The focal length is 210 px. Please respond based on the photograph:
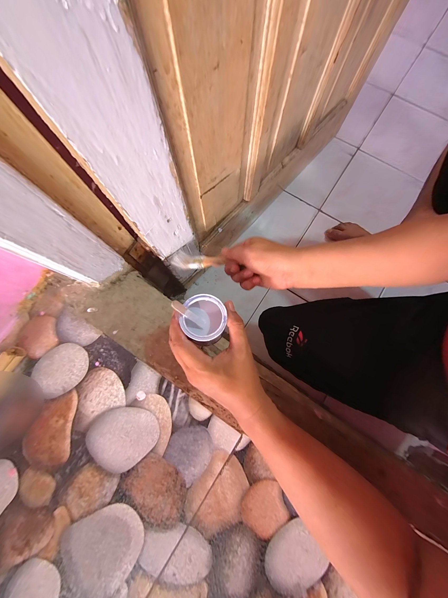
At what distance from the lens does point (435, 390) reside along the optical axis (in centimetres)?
32.1

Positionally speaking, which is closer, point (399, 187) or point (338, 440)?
point (338, 440)

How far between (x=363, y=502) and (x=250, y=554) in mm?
156

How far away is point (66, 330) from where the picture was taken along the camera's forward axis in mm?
317

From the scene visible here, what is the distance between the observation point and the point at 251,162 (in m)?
0.429

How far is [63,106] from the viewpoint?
0.148 metres

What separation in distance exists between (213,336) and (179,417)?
14.1 cm

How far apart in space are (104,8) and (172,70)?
3.08 inches

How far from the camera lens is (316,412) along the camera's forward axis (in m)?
0.336

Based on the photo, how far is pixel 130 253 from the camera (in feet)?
1.241

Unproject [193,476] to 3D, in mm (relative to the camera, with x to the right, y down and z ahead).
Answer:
(-40, 234, 277)

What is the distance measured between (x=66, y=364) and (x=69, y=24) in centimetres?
34.5

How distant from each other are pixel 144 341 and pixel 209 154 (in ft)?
0.986

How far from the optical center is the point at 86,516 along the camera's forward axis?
269mm

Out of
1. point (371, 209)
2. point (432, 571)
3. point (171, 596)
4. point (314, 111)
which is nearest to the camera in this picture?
point (432, 571)

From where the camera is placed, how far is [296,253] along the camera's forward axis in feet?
0.938

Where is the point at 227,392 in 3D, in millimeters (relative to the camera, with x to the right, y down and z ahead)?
(4, 107, 240)

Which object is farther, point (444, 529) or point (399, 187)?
point (399, 187)

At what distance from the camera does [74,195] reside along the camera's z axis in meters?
0.233

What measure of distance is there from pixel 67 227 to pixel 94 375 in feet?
0.667

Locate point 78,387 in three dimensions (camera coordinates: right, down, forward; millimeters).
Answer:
(-208, 126, 300)

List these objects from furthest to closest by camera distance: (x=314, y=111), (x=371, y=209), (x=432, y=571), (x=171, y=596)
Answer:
(x=371, y=209), (x=314, y=111), (x=171, y=596), (x=432, y=571)

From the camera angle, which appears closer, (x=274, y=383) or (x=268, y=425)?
(x=268, y=425)
